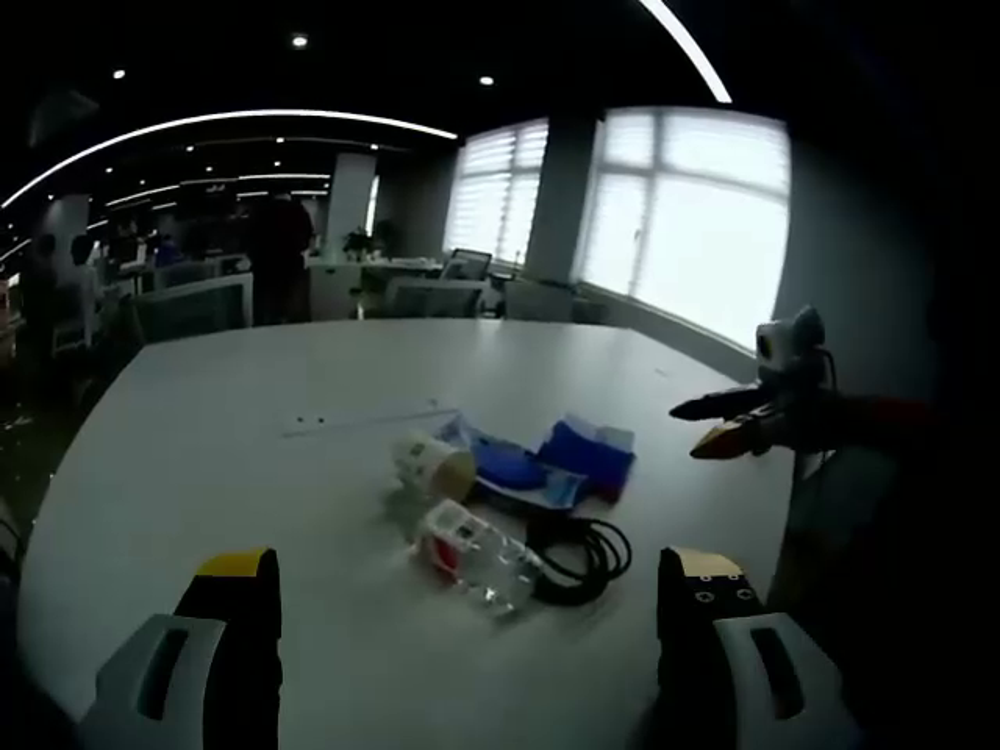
### I need the width of the paper cup. Tell me briefly.
It measures about 5.8 cm.

### How long is the paper cup? Tell me briefly.
I'd put the paper cup at 10.2 cm.

### Range to the paper cup? Tell me briefly.
That's 34.5 cm.

